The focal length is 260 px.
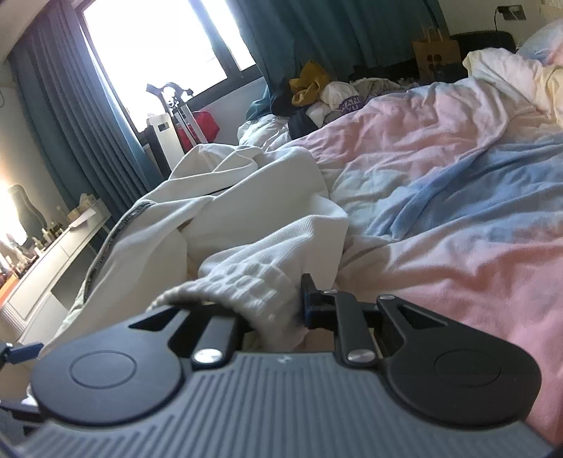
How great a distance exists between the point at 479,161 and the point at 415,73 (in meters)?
1.293

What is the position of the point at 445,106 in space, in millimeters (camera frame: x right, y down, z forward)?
(320, -233, 420)

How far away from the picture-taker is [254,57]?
120.3 centimetres

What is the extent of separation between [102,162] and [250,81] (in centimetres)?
118.0

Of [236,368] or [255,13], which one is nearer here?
[236,368]

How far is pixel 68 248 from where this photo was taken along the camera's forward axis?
1.147 metres

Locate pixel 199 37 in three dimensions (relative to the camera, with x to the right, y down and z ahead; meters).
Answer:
(-0.603, -1.276, 1.403)

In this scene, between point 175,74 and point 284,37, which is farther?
point 175,74

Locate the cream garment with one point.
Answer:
[246, 197]

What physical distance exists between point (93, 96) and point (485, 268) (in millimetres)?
2159

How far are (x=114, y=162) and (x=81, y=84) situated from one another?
72.7 centimetres

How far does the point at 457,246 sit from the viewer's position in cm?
20.5

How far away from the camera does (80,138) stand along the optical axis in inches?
56.06

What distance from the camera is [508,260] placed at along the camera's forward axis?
0.161 metres

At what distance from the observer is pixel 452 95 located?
428 millimetres

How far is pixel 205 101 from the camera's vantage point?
60.38 inches

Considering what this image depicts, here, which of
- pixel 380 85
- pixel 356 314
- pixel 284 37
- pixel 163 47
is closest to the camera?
pixel 356 314

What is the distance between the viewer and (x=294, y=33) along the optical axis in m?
1.173

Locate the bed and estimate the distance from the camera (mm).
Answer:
[457,183], 280 mm
